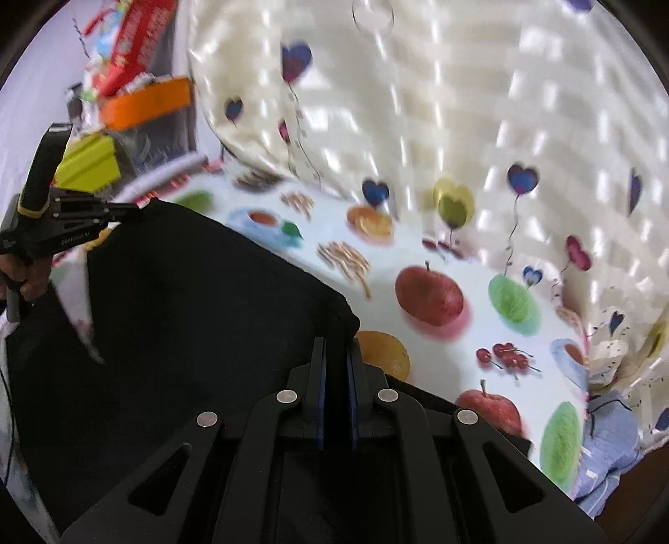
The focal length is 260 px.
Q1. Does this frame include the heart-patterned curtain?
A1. Yes.

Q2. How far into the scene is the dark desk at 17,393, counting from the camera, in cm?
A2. Not in frame.

